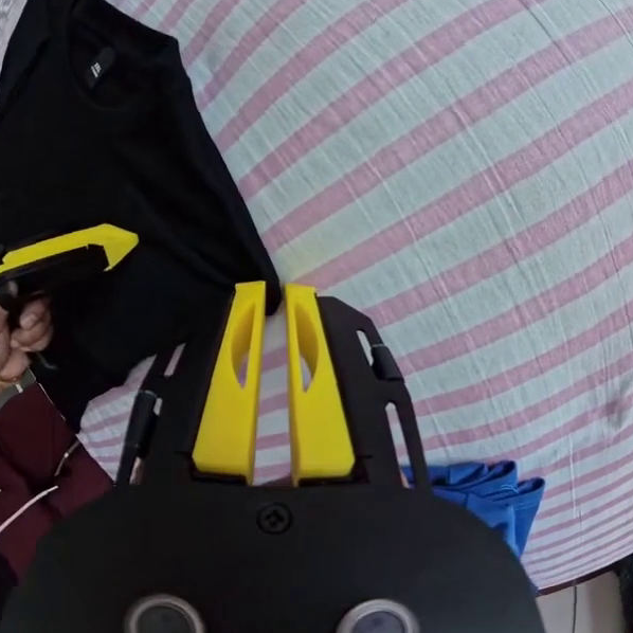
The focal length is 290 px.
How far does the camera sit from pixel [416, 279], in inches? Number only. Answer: 7.7
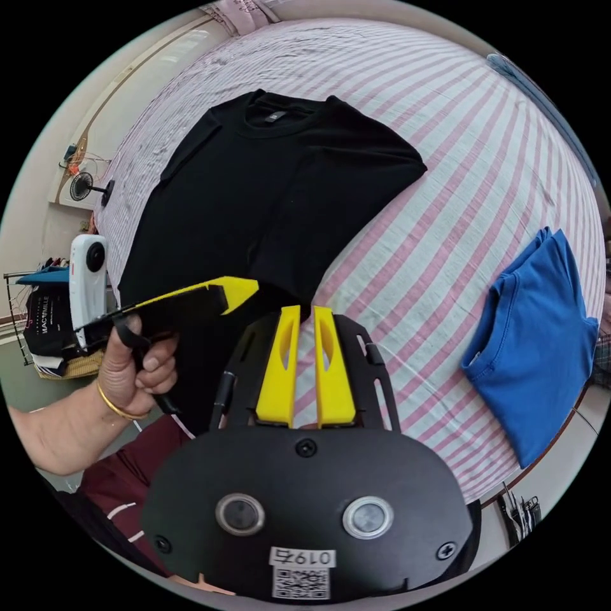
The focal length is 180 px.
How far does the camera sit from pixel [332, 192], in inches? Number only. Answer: 8.4
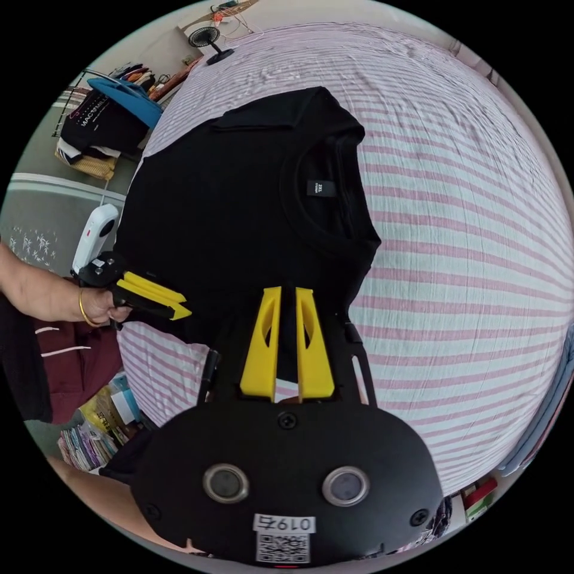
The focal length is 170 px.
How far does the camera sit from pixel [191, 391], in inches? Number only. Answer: 13.1
